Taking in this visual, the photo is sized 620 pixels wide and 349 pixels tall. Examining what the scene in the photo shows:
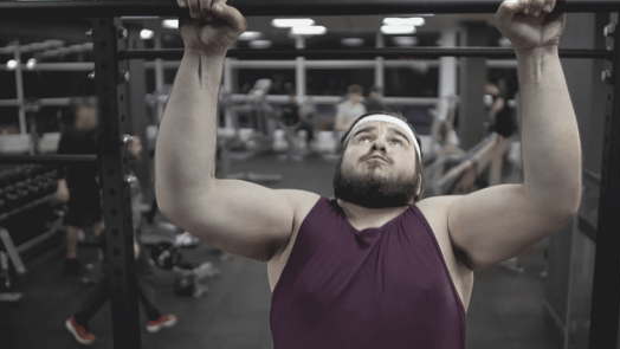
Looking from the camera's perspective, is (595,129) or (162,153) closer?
(162,153)

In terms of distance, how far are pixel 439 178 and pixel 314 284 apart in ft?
13.3

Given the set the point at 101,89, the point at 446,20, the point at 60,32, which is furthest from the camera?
the point at 446,20

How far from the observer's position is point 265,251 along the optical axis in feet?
3.85

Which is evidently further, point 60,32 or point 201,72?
point 60,32

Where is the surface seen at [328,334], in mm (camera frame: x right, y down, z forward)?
(33, 284, 1006)

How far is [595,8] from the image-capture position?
917 mm

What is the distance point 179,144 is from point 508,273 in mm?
3740

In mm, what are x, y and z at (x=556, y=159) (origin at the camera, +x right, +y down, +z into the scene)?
(423, -26, 951)

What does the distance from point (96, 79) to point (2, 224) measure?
4.35m

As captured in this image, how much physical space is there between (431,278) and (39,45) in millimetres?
10072

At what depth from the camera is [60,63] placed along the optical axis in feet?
34.0

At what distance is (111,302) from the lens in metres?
1.66

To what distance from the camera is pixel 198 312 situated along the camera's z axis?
368cm

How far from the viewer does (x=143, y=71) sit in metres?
6.97

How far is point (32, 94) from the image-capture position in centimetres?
1037

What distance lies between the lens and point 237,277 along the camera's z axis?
4308 mm

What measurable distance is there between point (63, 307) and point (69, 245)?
27.1 inches

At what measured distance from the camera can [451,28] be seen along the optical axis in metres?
8.57

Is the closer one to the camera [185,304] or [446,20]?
[185,304]

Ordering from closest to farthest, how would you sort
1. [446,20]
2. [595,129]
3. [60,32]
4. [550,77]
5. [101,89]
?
[550,77] → [101,89] → [595,129] → [60,32] → [446,20]

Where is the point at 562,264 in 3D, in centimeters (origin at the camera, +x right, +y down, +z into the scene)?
(148, 53, 324)

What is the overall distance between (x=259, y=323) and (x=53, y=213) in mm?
2786
